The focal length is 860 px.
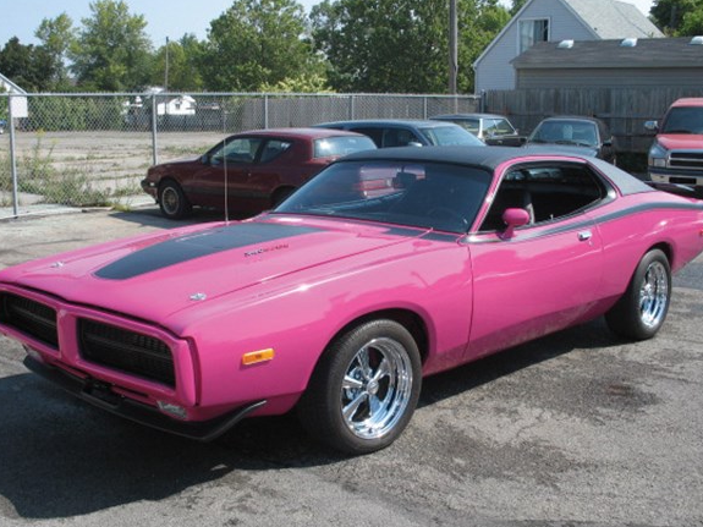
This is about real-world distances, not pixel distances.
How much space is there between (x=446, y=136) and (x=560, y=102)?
12.4m

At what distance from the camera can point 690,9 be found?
62.1 meters

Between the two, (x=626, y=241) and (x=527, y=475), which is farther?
(x=626, y=241)

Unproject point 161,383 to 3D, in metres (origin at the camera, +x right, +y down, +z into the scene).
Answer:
(-0.80, 0.51, 3.68)

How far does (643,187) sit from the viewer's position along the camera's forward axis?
6.49 meters

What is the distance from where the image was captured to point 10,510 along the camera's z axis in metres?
3.70

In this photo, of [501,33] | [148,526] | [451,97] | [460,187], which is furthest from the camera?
[501,33]

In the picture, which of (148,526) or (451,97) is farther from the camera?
(451,97)

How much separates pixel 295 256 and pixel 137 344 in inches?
36.9

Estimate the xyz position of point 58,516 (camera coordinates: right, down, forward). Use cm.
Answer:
(-123, 106, 364)

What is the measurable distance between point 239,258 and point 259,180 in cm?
782

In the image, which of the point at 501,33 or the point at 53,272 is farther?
the point at 501,33

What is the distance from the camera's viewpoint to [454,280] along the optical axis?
14.8 feet

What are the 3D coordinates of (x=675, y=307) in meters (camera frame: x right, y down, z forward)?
(2.82, 0.38, 7.47)

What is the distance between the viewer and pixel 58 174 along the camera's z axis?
15471 mm

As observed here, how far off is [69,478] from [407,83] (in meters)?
47.3

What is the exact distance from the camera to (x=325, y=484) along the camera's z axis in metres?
3.94

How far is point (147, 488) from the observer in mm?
3921

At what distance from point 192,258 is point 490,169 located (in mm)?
1886

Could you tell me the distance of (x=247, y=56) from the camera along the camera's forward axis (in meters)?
61.7

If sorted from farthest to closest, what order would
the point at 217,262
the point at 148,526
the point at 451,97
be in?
the point at 451,97 > the point at 217,262 > the point at 148,526

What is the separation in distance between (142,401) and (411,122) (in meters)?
10.1

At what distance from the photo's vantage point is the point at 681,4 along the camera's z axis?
6293 cm
